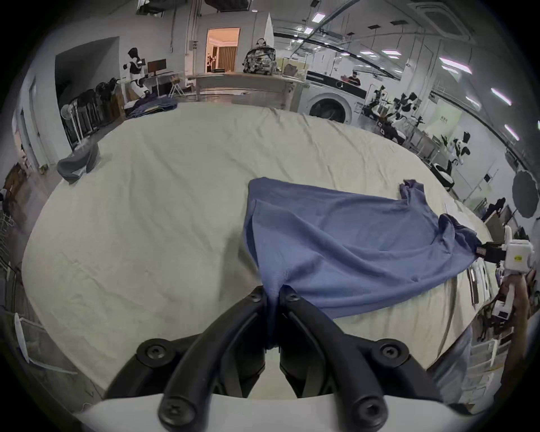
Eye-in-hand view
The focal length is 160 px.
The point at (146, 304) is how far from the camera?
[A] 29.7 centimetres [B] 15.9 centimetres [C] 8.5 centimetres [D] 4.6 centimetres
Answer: [B] 15.9 centimetres
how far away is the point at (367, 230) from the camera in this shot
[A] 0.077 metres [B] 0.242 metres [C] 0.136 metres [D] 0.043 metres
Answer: [B] 0.242 metres
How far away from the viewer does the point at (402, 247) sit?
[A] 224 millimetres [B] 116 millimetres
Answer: [A] 224 millimetres
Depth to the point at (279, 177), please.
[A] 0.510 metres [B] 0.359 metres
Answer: [B] 0.359 metres
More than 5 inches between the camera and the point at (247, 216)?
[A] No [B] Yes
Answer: [B] Yes
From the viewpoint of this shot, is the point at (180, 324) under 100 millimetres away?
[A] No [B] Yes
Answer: [A] No
